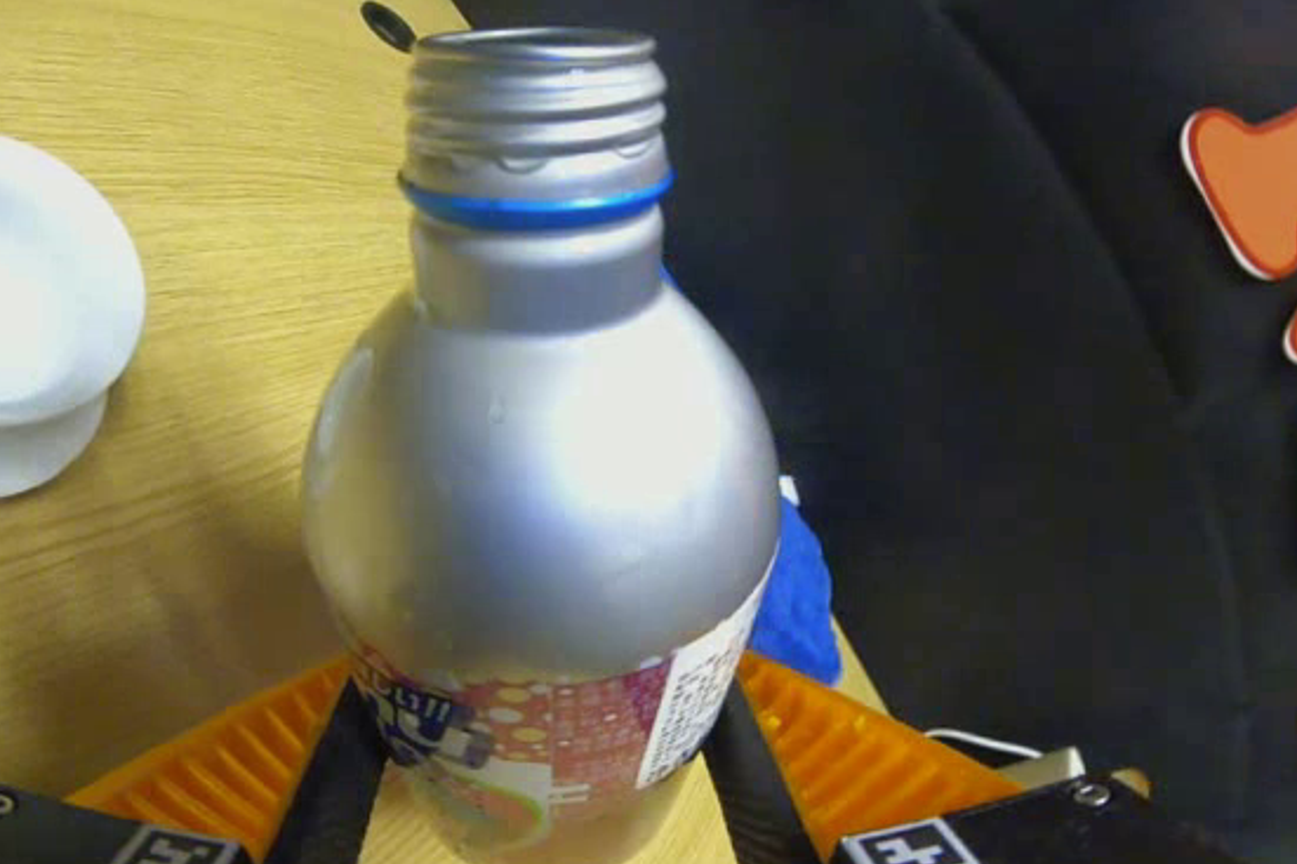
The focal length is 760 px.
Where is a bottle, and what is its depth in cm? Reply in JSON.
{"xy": [542, 460], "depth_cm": 7.6}
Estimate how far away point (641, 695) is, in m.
0.085
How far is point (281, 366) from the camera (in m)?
0.284
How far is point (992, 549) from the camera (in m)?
0.424
